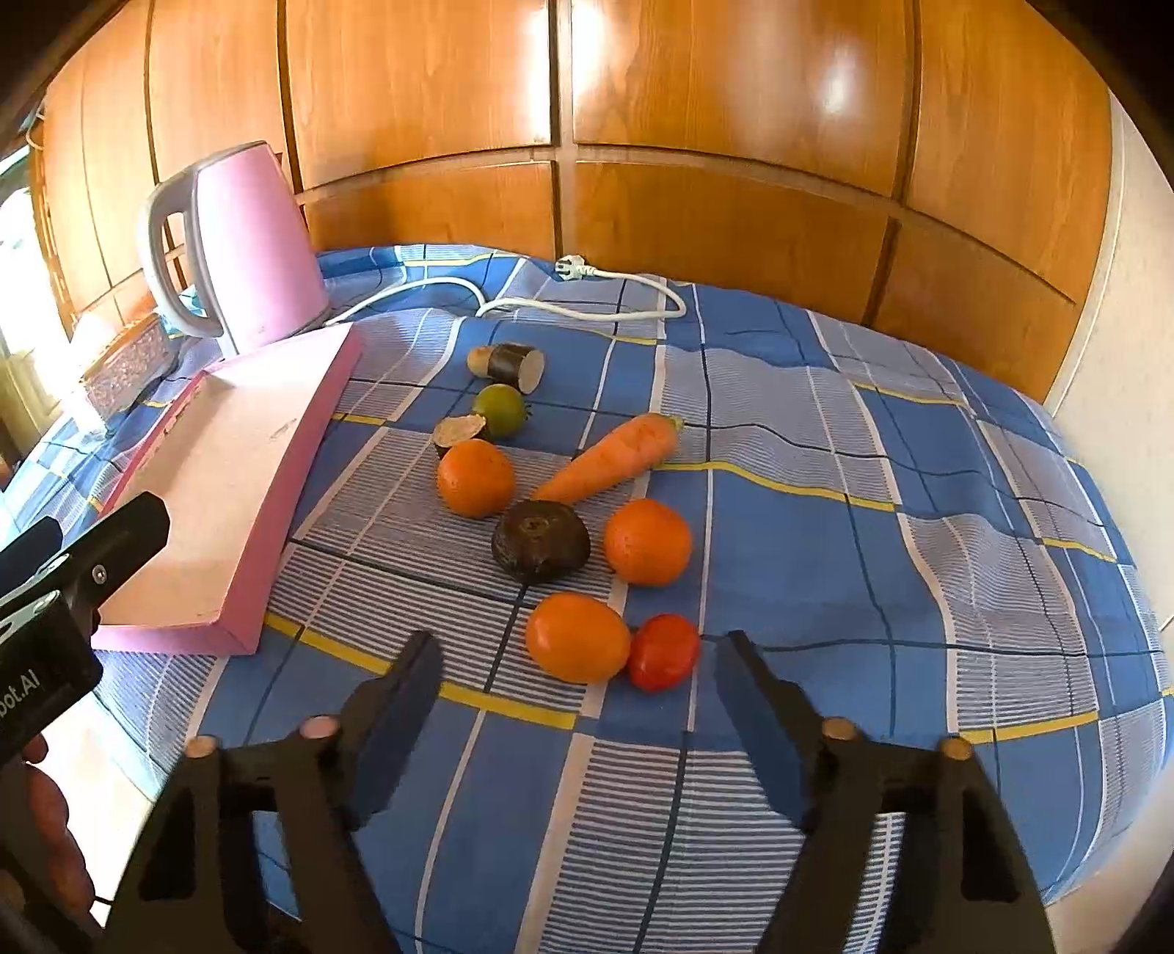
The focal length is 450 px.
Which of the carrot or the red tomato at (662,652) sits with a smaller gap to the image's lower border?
the red tomato
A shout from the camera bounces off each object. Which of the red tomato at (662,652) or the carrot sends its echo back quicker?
the red tomato
